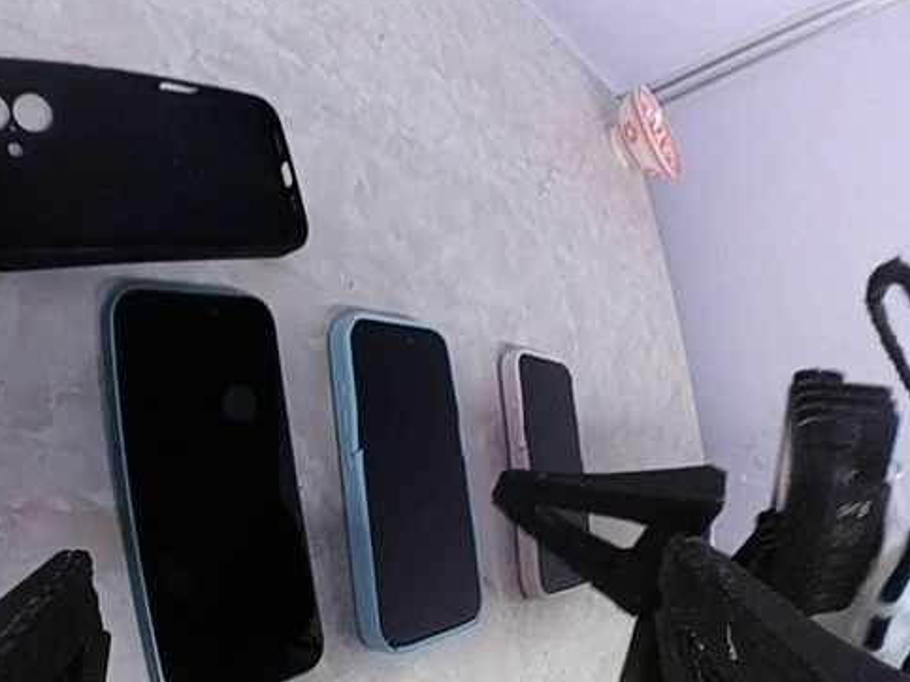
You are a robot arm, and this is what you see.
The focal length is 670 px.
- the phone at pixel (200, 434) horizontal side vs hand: left
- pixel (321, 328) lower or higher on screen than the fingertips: higher
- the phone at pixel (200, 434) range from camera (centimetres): 22
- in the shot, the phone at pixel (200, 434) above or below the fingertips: above
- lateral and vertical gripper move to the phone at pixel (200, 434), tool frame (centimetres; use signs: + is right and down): -6, 6
